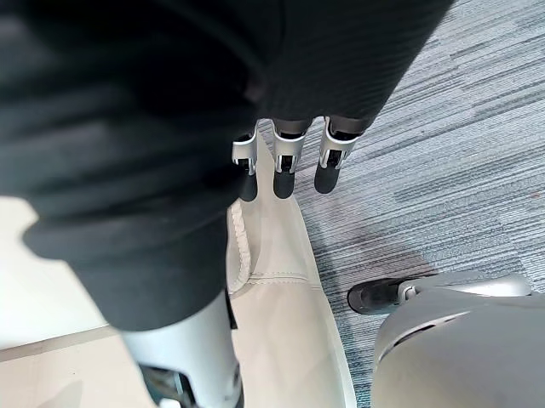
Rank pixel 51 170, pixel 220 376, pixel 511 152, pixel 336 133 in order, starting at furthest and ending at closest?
pixel 511 152 > pixel 336 133 > pixel 220 376 > pixel 51 170

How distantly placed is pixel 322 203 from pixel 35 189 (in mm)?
588

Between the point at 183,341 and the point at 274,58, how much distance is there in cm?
7.3

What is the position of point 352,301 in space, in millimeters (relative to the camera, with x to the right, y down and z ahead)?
(183, 185, 551)

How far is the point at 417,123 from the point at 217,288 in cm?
63.6

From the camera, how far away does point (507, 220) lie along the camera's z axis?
1.610ft

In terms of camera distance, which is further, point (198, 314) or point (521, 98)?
point (521, 98)

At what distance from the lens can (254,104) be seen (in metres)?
0.07

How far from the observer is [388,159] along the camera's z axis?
1.867 feet

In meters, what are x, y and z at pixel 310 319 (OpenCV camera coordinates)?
(0.042, 0.100, 0.247)

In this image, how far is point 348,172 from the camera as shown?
59.5 cm

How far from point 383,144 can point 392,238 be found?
0.21m

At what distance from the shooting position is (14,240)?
8.14 inches

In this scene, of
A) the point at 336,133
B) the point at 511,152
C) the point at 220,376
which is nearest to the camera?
the point at 220,376

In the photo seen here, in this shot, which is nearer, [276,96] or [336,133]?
[276,96]

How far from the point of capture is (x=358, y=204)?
0.58 meters

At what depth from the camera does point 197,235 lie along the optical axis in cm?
6.0

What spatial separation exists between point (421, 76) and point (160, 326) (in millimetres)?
713

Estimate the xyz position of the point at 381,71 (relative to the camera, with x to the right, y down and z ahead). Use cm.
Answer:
(3.2, -4.0, 7.2)

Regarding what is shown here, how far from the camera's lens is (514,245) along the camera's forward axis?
48.6 cm

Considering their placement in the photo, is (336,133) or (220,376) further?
(336,133)

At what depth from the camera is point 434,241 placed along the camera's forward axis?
53.2 cm

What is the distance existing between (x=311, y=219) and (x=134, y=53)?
23.07 inches
